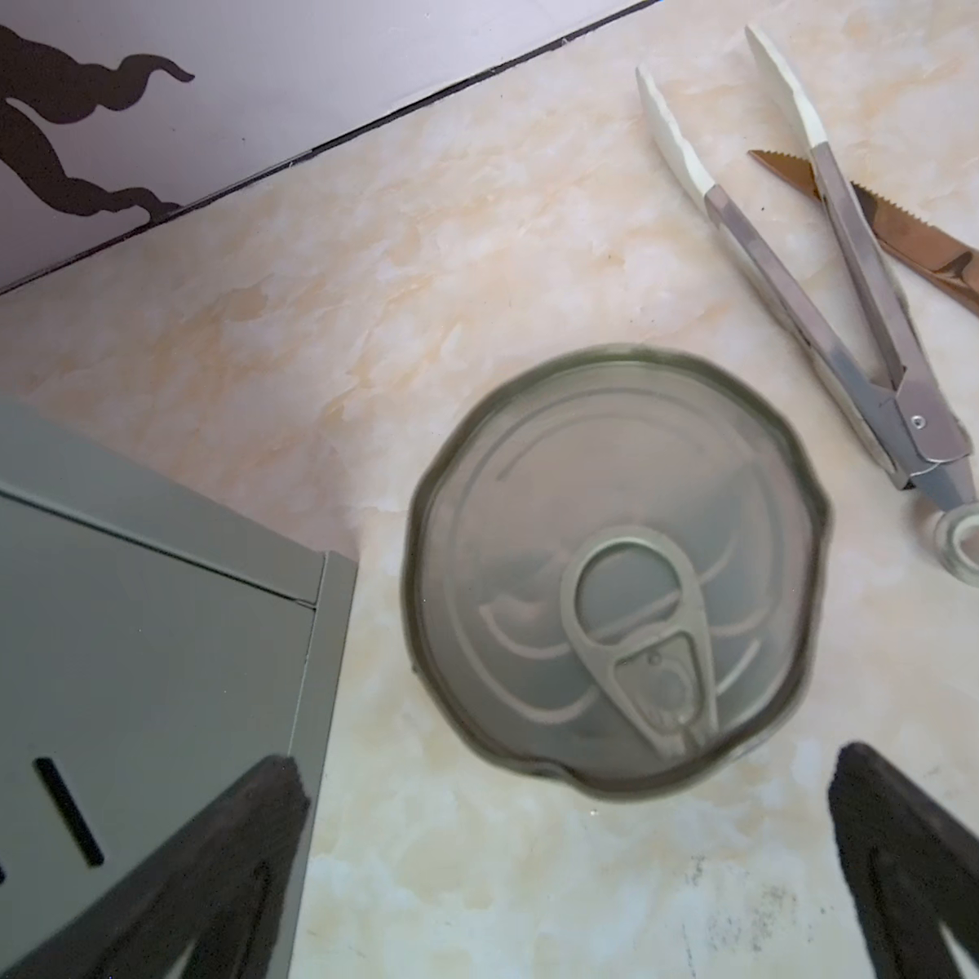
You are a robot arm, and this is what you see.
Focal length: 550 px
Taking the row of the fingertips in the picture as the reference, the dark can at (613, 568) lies above it.
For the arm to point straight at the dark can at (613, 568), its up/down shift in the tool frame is 0.035 m down.
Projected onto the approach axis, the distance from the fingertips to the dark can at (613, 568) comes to 0.102 m.
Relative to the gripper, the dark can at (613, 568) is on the right.
